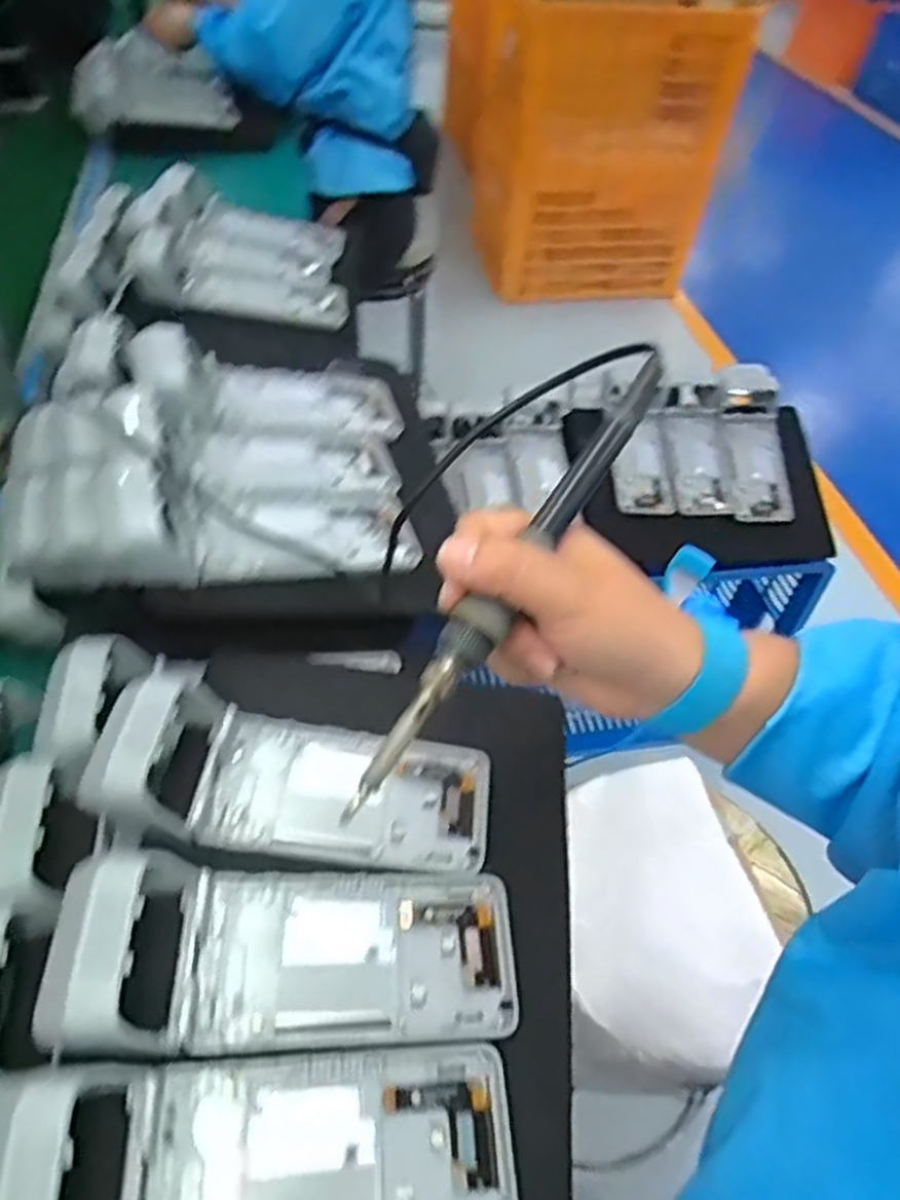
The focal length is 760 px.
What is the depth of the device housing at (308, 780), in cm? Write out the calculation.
Opposite edges: (101, 730), (486, 843)
True size across the view: about 23.9 cm
Apparent size = sqrt((486 - 101)^2 + (843 - 730)^2) = 401 px
Distance = focal length * true size / apparent size = 760 * 23.9 / 401 = 45.3 cm
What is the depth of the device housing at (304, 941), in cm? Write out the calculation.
Opposite edges: (48, 953), (514, 956)
True size across the view: about 23.5 cm
Apparent size = sqrt((514 - 48)^2 + (956 - 953)^2) = 466 px
Distance = focal length * true size / apparent size = 760 * 23.5 / 466 = 38.3 cm
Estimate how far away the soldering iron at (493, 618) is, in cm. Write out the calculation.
Opposite edges: (643, 345), (343, 822)
True size across the view: about 20.9 cm
Apparent size = sqrt((643 - 343)^2 + (822 - 345)^2) = 563 px
Distance = focal length * true size / apparent size = 760 * 20.9 / 563 = 28.2 cm
